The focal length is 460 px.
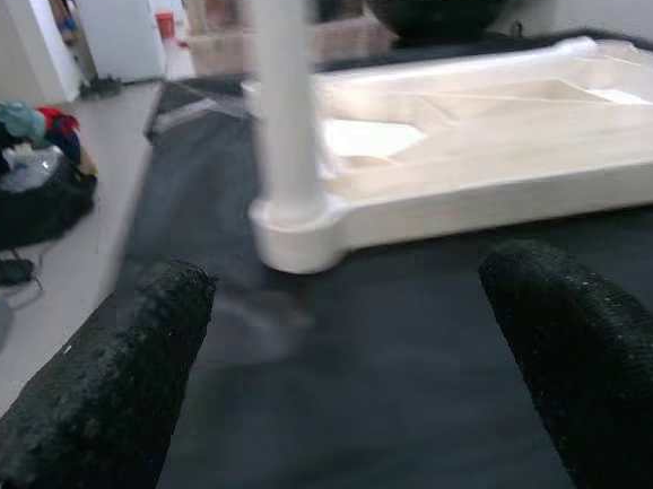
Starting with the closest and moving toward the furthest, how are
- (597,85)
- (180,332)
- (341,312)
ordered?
(180,332) → (341,312) → (597,85)

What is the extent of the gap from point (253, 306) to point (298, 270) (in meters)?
0.04

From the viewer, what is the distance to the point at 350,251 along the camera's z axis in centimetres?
30.7

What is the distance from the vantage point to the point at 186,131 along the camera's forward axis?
20.87 inches

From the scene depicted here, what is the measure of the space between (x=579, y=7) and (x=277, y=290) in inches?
37.08

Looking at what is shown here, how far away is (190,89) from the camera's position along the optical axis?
0.68 meters

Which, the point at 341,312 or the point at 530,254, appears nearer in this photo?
the point at 530,254

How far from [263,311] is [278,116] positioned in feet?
0.36

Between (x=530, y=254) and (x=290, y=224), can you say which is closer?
(x=530, y=254)

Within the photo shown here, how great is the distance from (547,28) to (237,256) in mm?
963

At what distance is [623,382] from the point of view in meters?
0.06

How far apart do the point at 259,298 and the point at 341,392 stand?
0.08m

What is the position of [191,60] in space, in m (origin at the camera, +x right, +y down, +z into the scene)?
(-0.326, -0.445, 1.106)

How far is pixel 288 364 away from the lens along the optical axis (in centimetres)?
23.5

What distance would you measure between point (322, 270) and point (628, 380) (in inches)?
9.28

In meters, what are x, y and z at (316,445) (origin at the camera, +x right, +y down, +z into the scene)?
(-0.004, 0.086, 0.197)

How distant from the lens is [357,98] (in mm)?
487

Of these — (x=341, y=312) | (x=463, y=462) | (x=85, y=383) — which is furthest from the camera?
(x=341, y=312)

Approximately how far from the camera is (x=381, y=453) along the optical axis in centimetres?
19.2

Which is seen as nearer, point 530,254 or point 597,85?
point 530,254

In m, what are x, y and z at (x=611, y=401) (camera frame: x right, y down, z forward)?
(0.040, 0.022, 0.066)

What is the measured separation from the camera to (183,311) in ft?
0.28

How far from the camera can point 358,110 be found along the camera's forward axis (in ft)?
1.59
